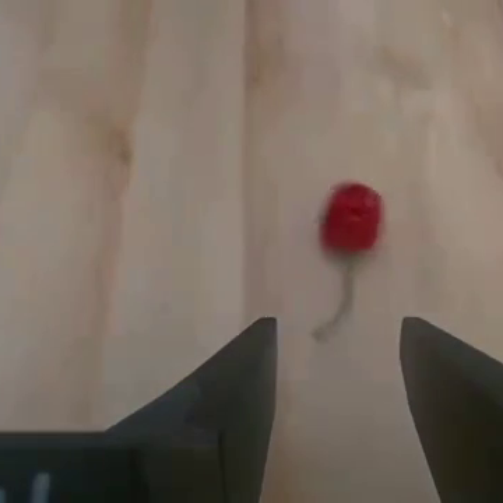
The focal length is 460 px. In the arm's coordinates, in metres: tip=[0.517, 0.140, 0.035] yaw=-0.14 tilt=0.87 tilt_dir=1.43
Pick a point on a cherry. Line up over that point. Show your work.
Cherry: at (351, 218)
Going straight down, the gripper lands at: (334, 374)
Error right in the image ≈ 0.005 m
Error up in the image ≈ 0.049 m
Image right, in the arm's axes = (cos(yaw), sin(yaw)) = (cos(-0.14), sin(-0.14)) = (0.990, -0.140)
Image up, in the arm's axes = (-sin(yaw), cos(yaw)) = (0.140, 0.990)
Move = error right × image right + error up × image up = 0.005 × (0.990, -0.140) + 0.049 × (0.140, 0.990) = (0.012, 0.048) m
Target = tip + move = (0.517, 0.140) + (0.012, 0.048) = (0.529, 0.188) m
Distance to move = √(0.012² + 0.048²) = 0.049 m
Already lined up (within 0.02 m)? 0.049 ≥ 0.02, so no
